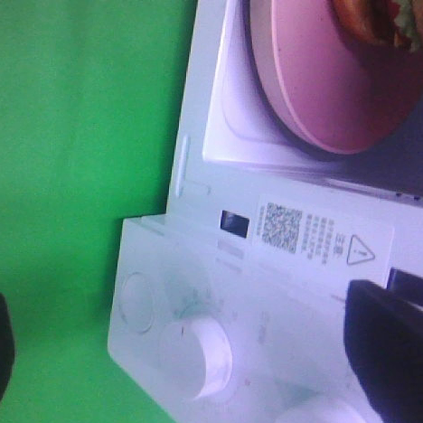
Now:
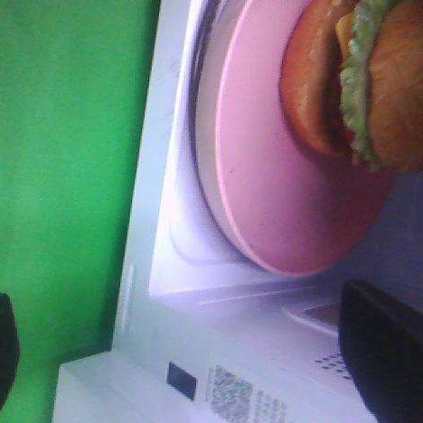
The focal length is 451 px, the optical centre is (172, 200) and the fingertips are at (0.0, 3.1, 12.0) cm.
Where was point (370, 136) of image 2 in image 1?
[413, 10]
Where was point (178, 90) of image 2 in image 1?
out of view
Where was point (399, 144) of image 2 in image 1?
out of view
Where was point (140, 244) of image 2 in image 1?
[193, 116]
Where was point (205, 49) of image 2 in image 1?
out of view
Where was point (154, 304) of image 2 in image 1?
[207, 165]
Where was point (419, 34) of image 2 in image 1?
out of view
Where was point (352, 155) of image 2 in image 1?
[395, 34]
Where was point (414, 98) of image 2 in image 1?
out of view
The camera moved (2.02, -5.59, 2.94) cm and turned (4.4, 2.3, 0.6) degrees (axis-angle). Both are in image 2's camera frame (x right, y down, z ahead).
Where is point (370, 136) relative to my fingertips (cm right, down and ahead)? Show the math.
In image 1: (413, 10)
Lens distortion: small
Without the rotation = (413, 10) rotated by (-4.4, -2.3, -0.6) degrees = (382, 51)
Parallax in y = 51 - 136 = -85 px
Pixels from centre = 51 - 200 = -149 px
Depth = (focal length * move down - pixels from centre * move ahead) / parallax = (451 * (-5.59) - (-149) * 2.94) / (-85) = (-2521.09 - (-438.06)) / (-85) = -2083.03 / (-85) = 24.5 cm
Right of the camera ~ 10.6 cm
Down from the camera ~ -3.4 cm
Offset = (right, down, depth) - fingertips = (10.6, -3.4, 24.5) - (0.0, 3.1, 12.0) = (10.6, -6.5, 12.5) cm
Between the fingers? no
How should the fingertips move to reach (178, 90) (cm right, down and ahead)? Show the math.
In image 1: out of view, so can't triangulate
Depth ~ 24.3 cm
Right of the camera = (x - centre x) * depth / focal length = (178 - 172) * 24.3 / 451 = 0.3 cm
Down from the camera = (y - centre y) * depth / focal length = (90 - 200) * 24.3 / 451 = -5.9 cm
Offset = (right, down, depth) - fingertips = (0.3, -5.9, 24.3) - (0.0, 3.1, 12.0) = (0.3, -9.0, 12.3) cm
Between the fingers? no
